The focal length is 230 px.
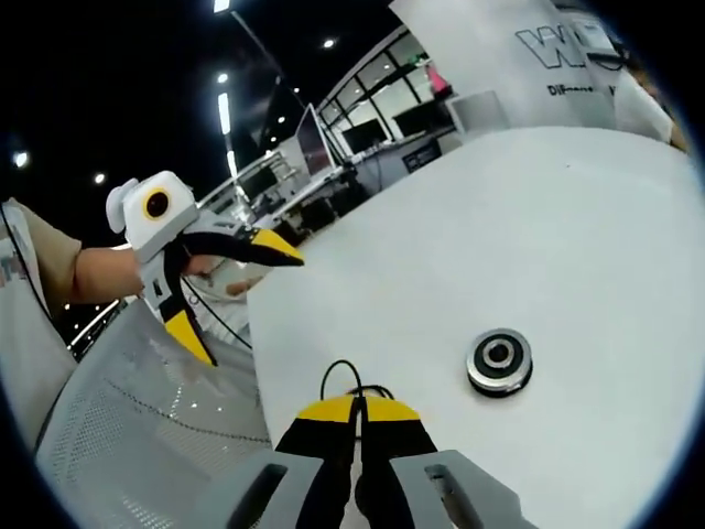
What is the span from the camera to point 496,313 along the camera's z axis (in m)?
0.16

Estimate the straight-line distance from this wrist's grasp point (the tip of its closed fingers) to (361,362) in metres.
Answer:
0.07

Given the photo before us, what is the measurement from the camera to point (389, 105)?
284.2 centimetres

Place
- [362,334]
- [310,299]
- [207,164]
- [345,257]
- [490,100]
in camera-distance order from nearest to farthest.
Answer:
[362,334], [310,299], [345,257], [490,100], [207,164]

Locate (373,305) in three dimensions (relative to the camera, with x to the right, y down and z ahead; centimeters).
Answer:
(1.9, 2.7, 24.5)

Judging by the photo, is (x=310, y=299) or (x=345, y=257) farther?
(x=345, y=257)

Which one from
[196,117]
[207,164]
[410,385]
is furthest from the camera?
[207,164]

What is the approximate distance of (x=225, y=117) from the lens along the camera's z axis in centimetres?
211.9

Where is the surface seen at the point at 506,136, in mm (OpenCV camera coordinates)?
(577, -552, 627)

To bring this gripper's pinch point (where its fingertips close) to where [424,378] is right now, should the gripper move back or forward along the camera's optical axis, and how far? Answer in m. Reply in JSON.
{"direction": "forward", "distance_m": 0.023}

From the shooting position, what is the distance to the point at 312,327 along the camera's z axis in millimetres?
268

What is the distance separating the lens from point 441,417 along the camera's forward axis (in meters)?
0.12

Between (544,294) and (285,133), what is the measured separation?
4.96 metres

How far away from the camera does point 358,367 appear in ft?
0.61

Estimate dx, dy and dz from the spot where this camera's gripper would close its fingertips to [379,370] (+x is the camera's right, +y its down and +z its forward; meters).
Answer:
(0.015, 0.010, 0.048)

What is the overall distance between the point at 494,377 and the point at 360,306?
167 mm

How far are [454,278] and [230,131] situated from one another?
152.87 inches

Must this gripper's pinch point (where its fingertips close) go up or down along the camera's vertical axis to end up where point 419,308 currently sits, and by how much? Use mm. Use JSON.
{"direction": "up", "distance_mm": 36}

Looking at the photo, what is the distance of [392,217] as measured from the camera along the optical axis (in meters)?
0.43

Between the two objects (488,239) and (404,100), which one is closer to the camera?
(488,239)

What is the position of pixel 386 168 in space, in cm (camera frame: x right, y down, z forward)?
(27.3, -100.5, 191.0)

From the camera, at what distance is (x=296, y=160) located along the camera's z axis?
13.000ft

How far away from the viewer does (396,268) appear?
281 millimetres

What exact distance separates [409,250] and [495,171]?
305 millimetres

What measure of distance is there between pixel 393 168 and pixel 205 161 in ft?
10.84

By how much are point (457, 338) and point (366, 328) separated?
91mm

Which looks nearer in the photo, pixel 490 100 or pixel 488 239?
pixel 488 239
